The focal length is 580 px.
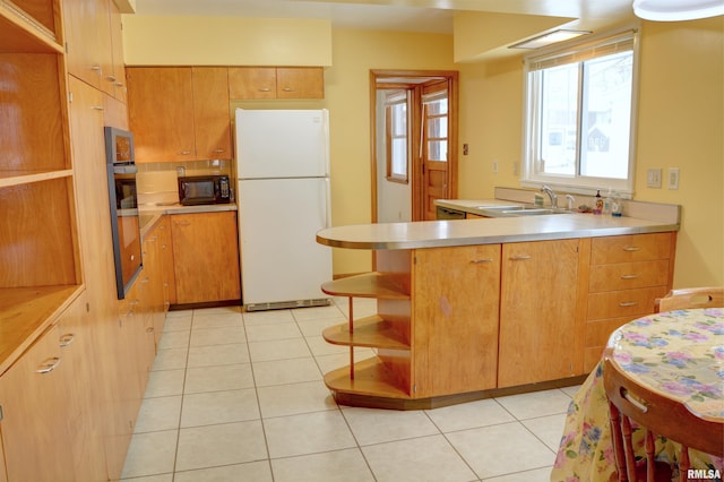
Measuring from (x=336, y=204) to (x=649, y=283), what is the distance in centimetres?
298

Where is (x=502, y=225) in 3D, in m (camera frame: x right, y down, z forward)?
(0.76, -0.08, 3.13)

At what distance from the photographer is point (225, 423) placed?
2816 mm

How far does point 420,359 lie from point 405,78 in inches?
137

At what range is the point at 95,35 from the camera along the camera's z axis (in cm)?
233

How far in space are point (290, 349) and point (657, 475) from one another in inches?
107

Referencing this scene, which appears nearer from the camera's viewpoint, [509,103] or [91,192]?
[91,192]

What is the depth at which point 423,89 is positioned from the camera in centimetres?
645

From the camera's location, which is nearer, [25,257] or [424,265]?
[25,257]

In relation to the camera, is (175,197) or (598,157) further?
(175,197)

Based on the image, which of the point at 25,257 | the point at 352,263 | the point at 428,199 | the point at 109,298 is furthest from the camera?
the point at 428,199

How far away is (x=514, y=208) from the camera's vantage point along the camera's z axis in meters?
4.21

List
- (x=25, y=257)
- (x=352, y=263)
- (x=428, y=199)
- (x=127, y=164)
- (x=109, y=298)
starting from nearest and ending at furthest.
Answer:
(x=25, y=257)
(x=109, y=298)
(x=127, y=164)
(x=352, y=263)
(x=428, y=199)

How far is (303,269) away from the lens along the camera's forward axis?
15.6 ft

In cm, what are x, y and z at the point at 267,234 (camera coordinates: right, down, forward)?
(-76, -5, 465)

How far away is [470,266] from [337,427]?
1001mm

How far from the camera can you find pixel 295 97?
4902 mm

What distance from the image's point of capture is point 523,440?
8.54 feet

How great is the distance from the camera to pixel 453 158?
18.3 ft

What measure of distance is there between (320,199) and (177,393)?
2.03 m

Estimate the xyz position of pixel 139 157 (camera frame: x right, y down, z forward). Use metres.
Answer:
(-1.83, -0.68, 4.74)

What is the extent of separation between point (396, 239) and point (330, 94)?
2.94 metres

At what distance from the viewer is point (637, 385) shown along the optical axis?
1188 millimetres
